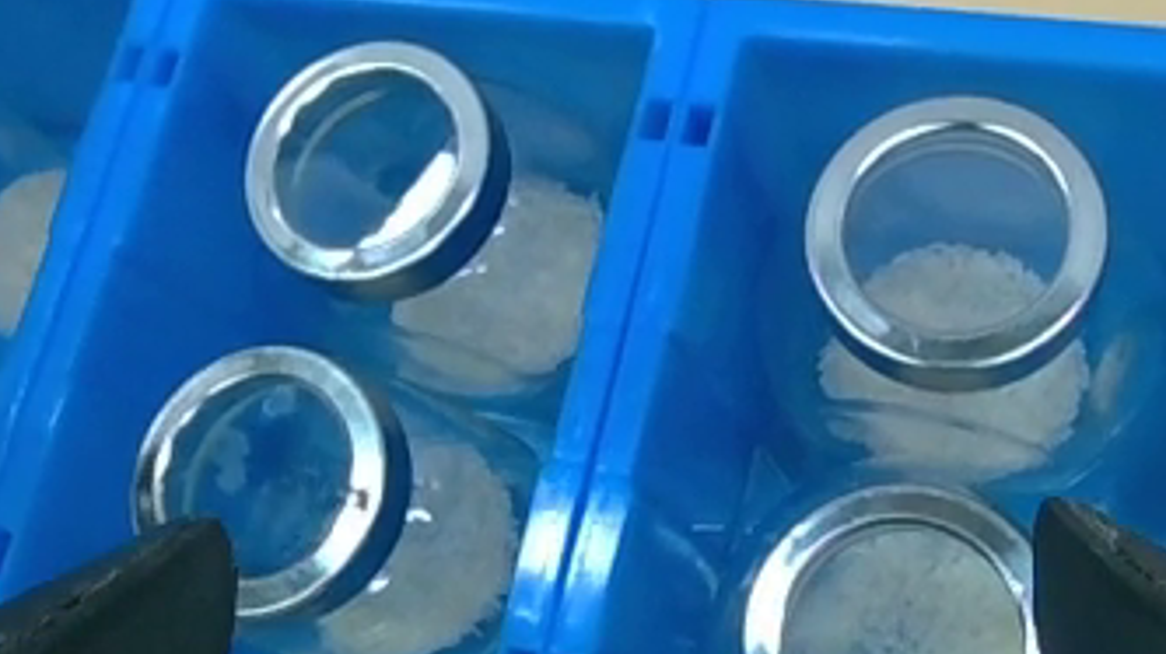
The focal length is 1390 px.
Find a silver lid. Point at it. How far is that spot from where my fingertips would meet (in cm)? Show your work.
Where the fingertips would meet: at (627, 545), depth ≈ 14.9 cm
Silver lid: at (376, 180), depth ≈ 36.2 cm
Forward = object depth - fingertip depth = 36.2 - 14.9 = 21.3 cm
Right of the fingertips ≈ -7.3 cm
Down from the fingertips ≈ -6.8 cm
Distance = √(forward² + right² + down²) = √(21.3² + (-7.3)² + (-6.8)²) = 23.5 cm
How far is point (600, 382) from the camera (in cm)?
31.5
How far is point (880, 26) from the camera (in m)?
0.325
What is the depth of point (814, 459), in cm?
38.7
